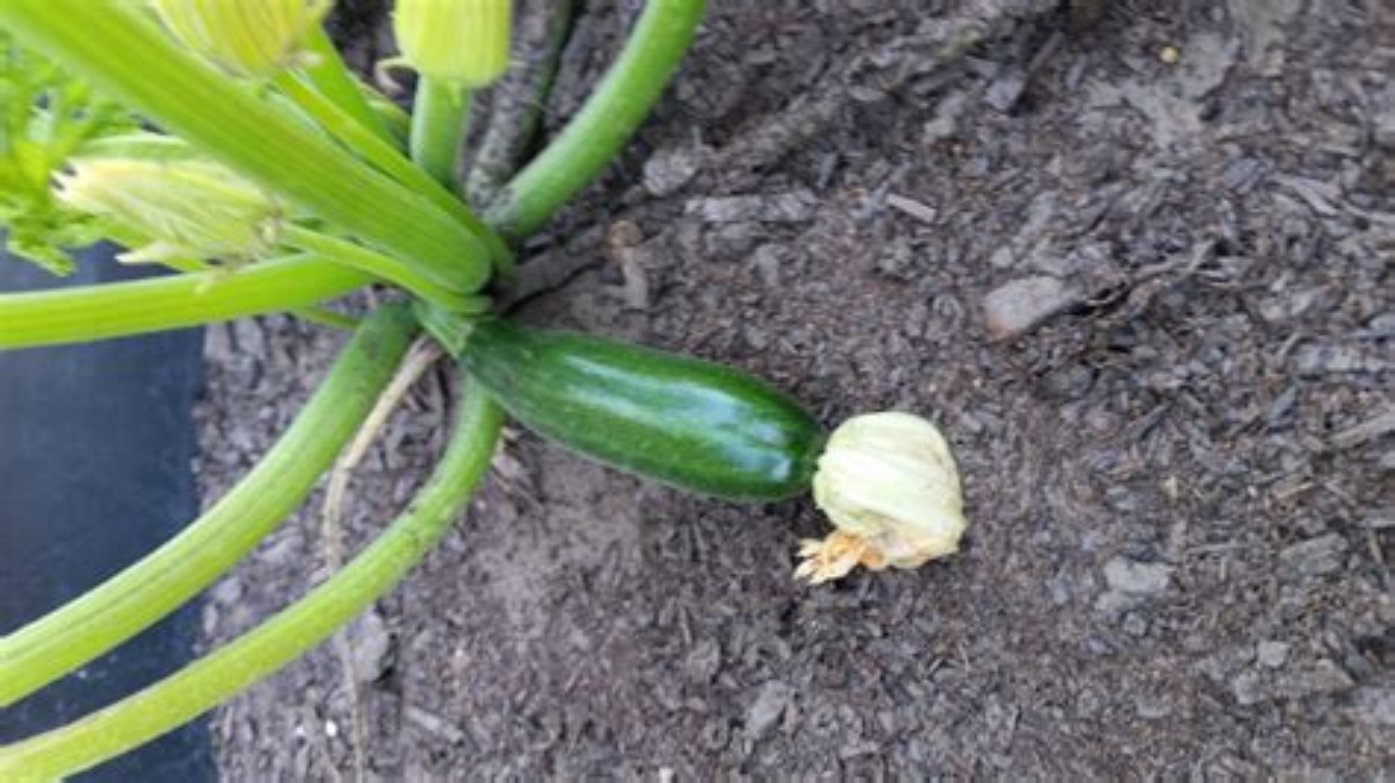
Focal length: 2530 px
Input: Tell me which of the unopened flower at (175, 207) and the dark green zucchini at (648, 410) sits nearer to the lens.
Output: unopened flower
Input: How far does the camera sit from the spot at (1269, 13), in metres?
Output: 0.983
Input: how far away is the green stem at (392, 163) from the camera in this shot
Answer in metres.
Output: 0.986
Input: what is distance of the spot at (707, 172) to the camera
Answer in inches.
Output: 42.1
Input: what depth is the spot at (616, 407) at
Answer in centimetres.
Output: 101.4
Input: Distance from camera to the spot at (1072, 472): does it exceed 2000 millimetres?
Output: no
